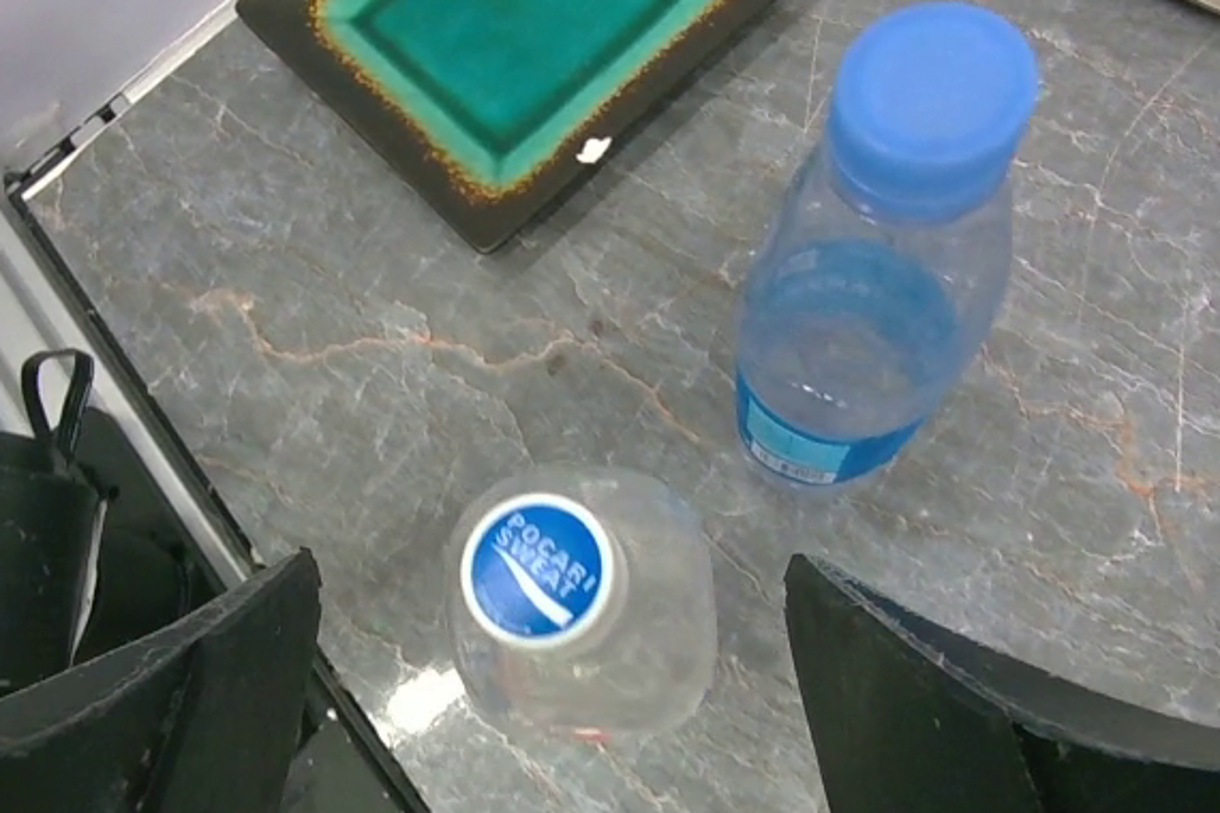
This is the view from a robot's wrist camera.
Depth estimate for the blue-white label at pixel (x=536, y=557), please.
around 6.1 inches
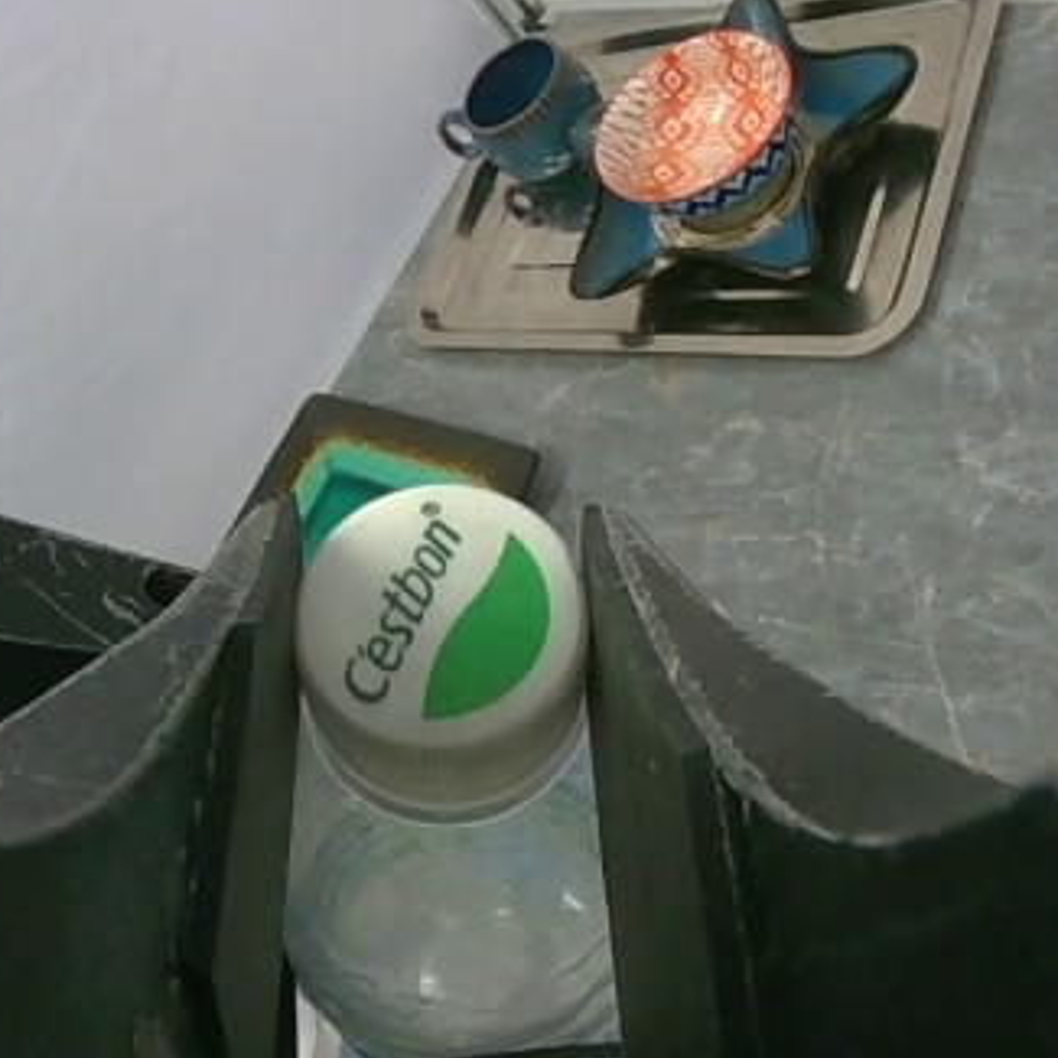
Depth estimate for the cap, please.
around 5.1 inches
